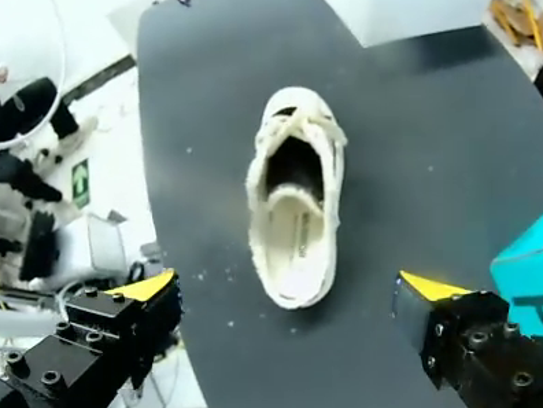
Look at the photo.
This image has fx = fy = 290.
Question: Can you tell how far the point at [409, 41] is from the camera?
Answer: It's 39.5 cm away.

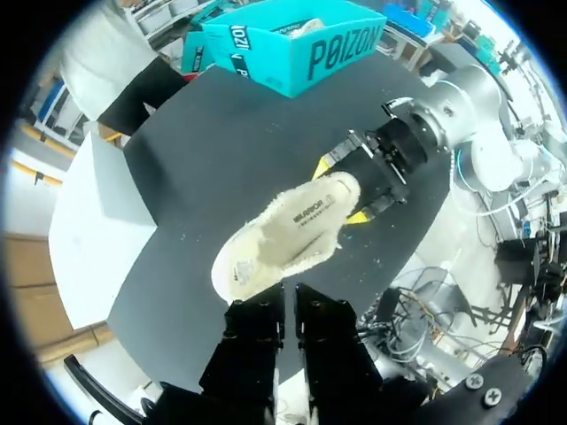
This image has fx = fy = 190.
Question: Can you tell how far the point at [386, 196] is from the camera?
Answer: It's 24.8 cm away.

